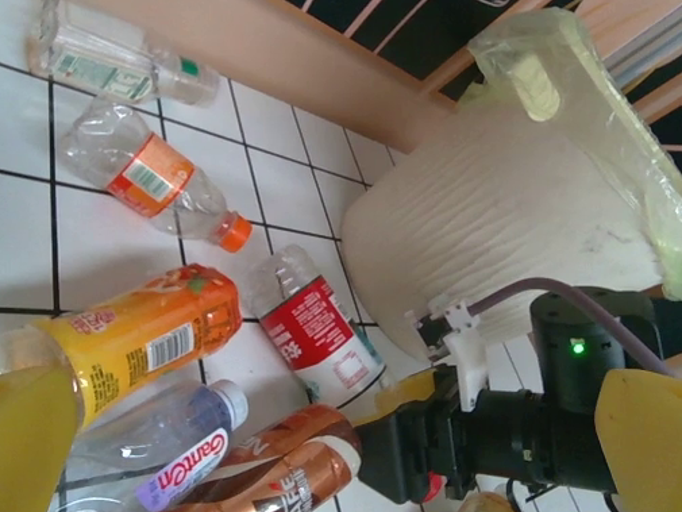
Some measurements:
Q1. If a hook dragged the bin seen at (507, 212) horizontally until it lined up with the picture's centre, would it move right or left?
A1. left

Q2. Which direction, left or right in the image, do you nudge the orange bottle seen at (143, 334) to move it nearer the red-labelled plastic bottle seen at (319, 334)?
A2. right

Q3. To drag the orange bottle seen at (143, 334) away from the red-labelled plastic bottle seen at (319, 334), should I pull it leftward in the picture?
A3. yes

